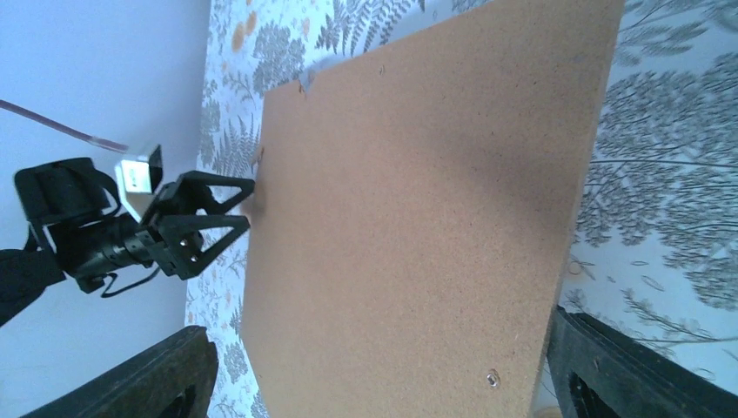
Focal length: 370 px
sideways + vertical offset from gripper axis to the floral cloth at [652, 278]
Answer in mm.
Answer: Right: 124 mm; down: 27 mm.
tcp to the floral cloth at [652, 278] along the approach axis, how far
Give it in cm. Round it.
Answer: 7 cm.
